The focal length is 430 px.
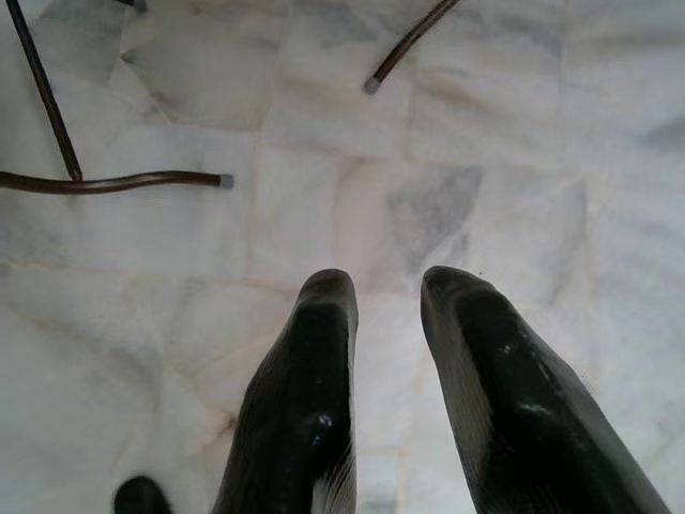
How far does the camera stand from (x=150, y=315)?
734 mm

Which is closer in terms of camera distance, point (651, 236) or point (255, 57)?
point (651, 236)

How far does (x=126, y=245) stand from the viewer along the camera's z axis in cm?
78.6

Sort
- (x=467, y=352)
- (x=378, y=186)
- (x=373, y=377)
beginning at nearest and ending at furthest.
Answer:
(x=467, y=352)
(x=373, y=377)
(x=378, y=186)

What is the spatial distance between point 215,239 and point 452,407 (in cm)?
74.3

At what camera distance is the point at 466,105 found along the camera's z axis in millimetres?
853

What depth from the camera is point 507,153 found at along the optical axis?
823 millimetres

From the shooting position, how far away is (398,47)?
80.3cm

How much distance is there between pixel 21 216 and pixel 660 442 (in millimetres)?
1172

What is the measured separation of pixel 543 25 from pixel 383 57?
345 mm

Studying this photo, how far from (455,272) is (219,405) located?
67.4 centimetres

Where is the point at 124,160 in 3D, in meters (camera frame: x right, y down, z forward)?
(-0.427, -0.181, 0.837)

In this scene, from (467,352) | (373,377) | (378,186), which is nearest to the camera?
(467,352)

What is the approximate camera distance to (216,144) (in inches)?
32.99

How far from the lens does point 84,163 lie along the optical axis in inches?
33.04

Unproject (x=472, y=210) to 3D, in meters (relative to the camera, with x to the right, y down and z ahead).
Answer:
(0.232, -0.077, 0.783)

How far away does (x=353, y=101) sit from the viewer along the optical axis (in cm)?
85.8

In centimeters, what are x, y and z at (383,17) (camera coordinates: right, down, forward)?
(8.4, -49.9, 91.3)

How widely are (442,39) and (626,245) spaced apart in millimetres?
541

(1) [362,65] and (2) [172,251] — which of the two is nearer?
(2) [172,251]

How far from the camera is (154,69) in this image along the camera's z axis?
88.6 centimetres

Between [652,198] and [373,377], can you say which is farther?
[652,198]

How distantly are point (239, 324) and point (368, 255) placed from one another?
24.9cm
